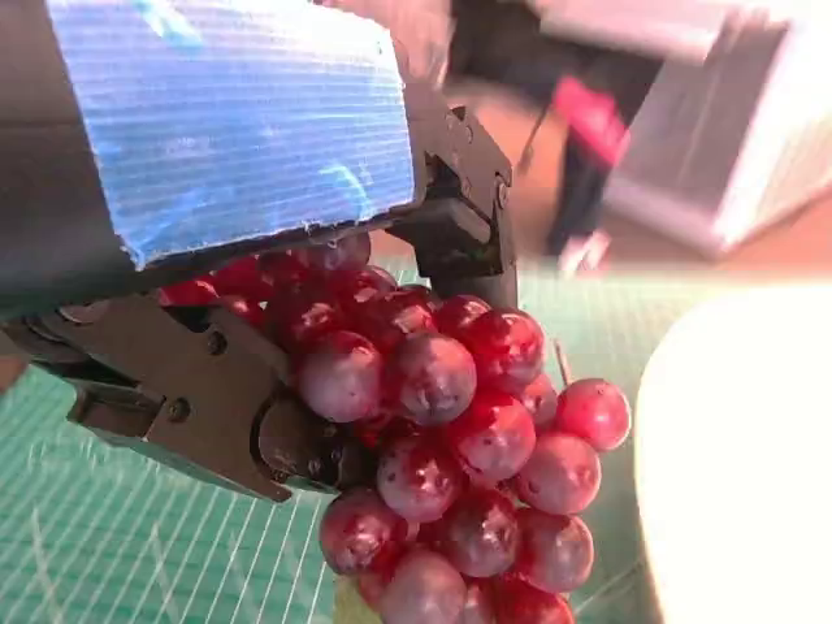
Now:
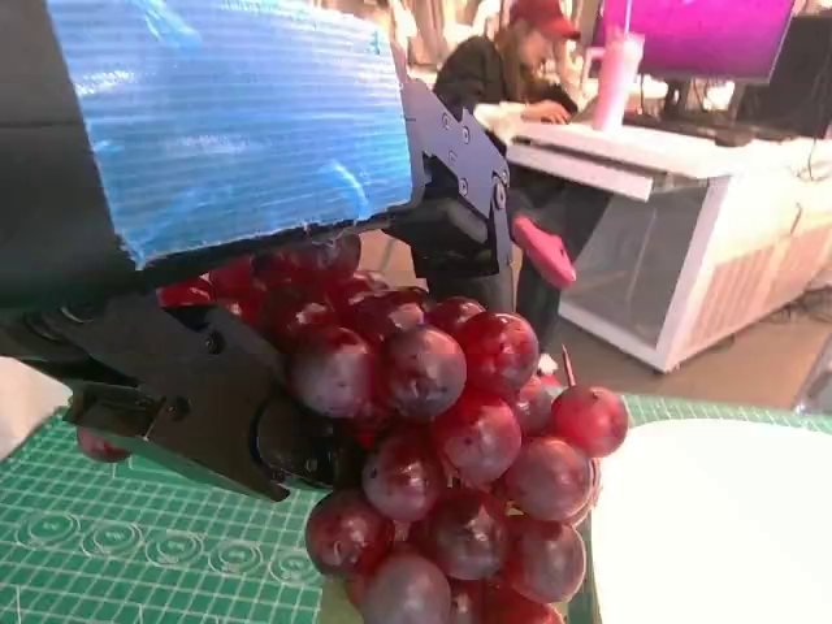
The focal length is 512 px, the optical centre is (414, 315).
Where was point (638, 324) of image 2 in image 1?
[694, 202]
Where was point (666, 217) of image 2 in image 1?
[731, 73]
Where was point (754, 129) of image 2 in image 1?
out of view
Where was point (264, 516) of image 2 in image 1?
hidden
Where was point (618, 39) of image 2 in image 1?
out of view
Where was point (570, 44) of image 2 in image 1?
out of view
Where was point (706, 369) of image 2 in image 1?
[769, 246]
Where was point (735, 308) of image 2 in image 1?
[807, 176]
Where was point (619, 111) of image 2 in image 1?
out of view
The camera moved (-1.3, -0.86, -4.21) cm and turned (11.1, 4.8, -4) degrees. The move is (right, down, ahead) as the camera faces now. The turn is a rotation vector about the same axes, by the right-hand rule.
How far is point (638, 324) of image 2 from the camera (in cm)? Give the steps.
In image 1: (694, 202)
Lens distortion: small
Without the rotation = (694, 202) rotated by (-11.1, -4.8, 4) degrees = (639, 322)
Parallax in y = 322 − 324 = -2 px, too small to triangulate
Depth by eye ≈ 178.7 cm
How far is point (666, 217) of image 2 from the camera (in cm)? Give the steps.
In image 1: (731, 73)
Lens distortion: small
Without the rotation = (731, 73) rotated by (-11.1, -4.8, 4) degrees = (668, 212)
Parallax in y = 212 − 217 = -5 px, too small to triangulate
Depth by eye ≈ 160.4 cm
